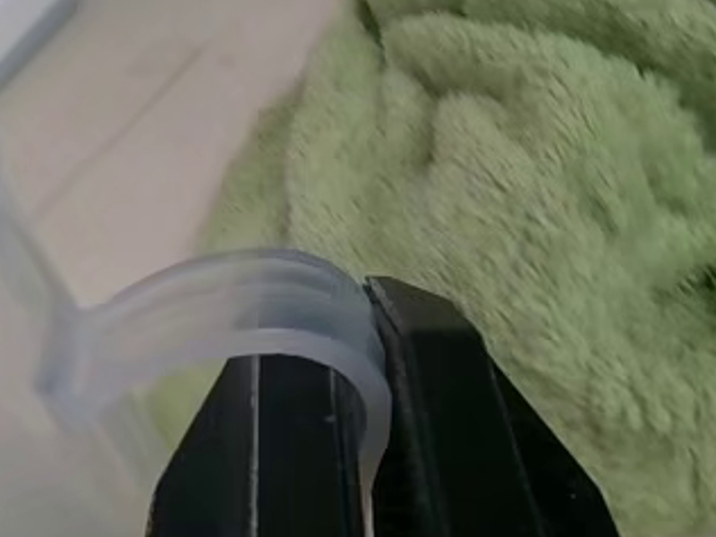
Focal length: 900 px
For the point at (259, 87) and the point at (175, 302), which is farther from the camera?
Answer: the point at (259, 87)
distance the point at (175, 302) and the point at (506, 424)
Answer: 33 mm
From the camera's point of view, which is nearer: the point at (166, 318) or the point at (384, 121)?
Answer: the point at (166, 318)
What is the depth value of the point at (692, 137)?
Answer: 159 mm
